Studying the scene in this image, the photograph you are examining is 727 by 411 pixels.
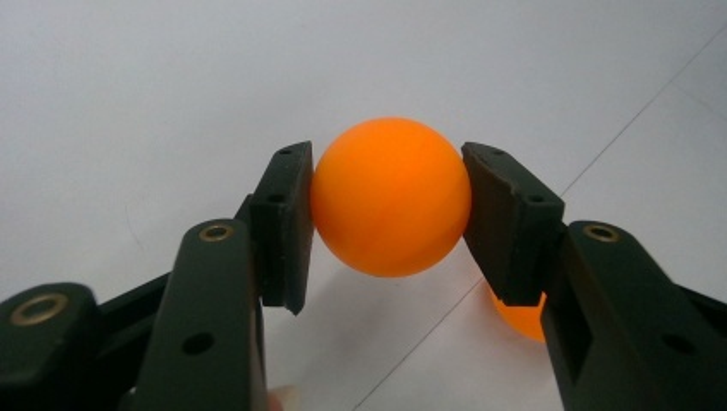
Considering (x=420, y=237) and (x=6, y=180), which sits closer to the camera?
(x=420, y=237)

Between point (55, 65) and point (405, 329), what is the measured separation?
206 mm

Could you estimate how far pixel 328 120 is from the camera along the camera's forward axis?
0.595ft

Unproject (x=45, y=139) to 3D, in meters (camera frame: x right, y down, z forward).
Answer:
(-0.139, -0.029, 0.161)

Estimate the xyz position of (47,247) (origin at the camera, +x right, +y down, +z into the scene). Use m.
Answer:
(-0.120, 0.016, 0.140)

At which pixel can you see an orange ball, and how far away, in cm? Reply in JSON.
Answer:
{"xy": [391, 196], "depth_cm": 8.3}

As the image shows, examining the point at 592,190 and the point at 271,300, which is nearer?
the point at 271,300

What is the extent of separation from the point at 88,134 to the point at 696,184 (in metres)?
0.29

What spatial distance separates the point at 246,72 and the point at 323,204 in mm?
127

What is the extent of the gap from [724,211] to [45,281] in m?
0.30

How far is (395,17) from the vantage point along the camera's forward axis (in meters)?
0.22

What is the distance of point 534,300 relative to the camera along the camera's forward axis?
0.286ft

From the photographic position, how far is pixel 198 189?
157mm

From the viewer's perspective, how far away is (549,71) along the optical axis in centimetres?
21.6

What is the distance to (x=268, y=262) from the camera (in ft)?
0.28

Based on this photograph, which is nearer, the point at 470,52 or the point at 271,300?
the point at 271,300

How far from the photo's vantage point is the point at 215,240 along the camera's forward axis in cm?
7.4

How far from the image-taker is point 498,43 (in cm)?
22.1
